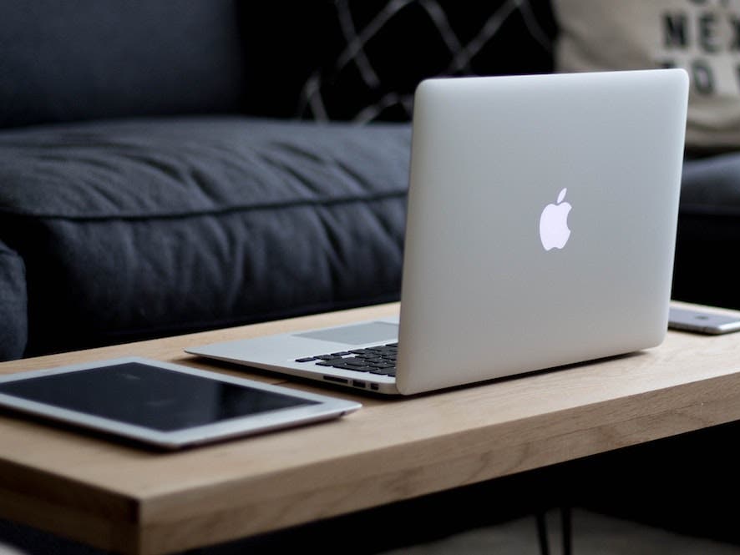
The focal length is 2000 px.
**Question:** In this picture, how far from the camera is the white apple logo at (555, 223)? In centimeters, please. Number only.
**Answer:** 141

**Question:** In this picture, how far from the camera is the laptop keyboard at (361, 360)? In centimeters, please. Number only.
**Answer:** 144

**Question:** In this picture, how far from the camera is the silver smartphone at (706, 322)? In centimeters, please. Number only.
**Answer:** 165

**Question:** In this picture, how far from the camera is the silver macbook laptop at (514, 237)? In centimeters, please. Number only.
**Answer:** 138

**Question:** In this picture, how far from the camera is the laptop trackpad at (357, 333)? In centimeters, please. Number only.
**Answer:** 156

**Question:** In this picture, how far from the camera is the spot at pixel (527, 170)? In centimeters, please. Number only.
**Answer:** 137

